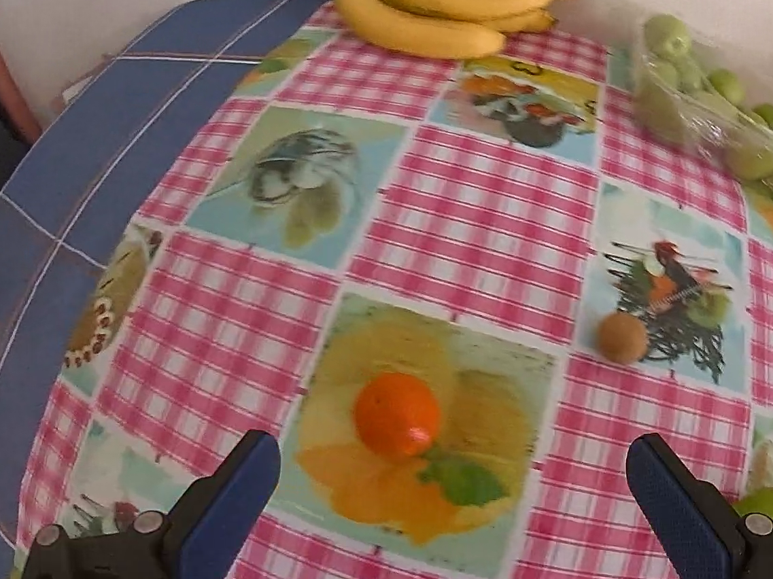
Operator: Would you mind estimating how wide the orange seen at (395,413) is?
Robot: Looks like 0.035 meters.
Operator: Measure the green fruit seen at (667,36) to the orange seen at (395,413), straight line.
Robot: approx 0.336 meters
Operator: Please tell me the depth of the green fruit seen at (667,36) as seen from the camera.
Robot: That's 0.248 meters.
